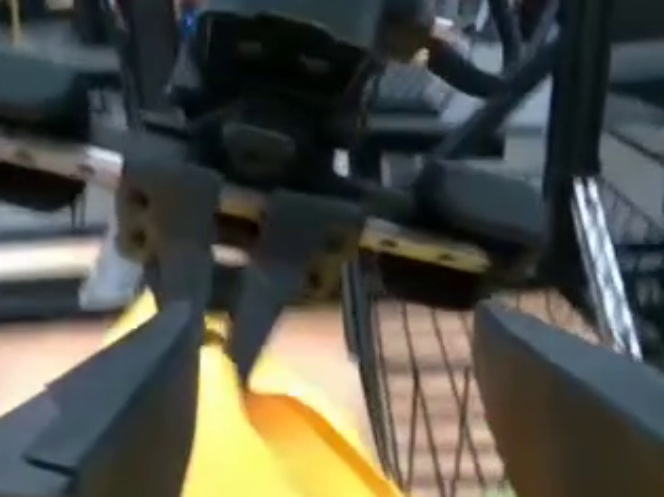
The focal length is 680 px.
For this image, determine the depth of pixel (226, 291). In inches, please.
8.4 inches
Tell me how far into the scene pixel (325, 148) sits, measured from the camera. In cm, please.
22.5 centimeters
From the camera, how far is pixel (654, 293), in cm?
67.2 centimeters
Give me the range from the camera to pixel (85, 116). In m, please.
0.210 meters
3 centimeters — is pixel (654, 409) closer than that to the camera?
no
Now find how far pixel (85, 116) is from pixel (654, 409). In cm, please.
18.7 centimeters
